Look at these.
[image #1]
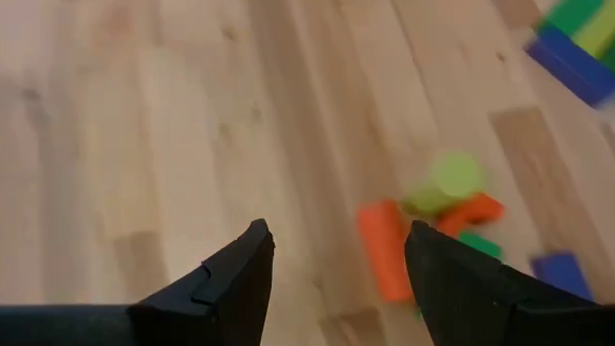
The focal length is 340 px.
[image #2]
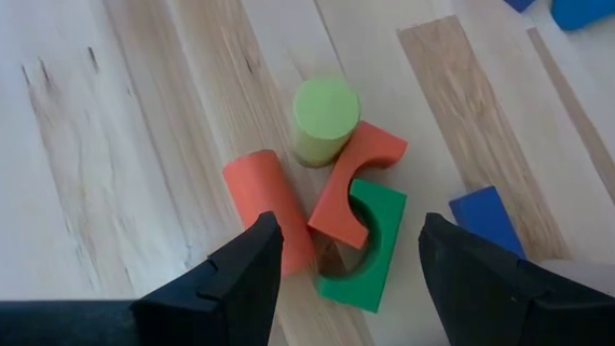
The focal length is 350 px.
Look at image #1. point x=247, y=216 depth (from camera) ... 237mm.
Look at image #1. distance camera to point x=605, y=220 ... 251mm.
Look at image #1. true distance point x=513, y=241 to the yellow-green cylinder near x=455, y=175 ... 95mm.
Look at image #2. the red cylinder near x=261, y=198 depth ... 171mm.
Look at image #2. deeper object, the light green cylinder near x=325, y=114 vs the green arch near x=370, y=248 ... The green arch.
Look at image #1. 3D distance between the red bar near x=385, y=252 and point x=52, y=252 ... 220mm.
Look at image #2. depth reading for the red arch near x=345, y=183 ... 174mm.
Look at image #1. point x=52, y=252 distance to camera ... 222mm.
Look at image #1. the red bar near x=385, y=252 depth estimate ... 209mm.
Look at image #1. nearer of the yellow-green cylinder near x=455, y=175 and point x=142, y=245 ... The yellow-green cylinder near x=455, y=175.
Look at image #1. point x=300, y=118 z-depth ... 262mm.
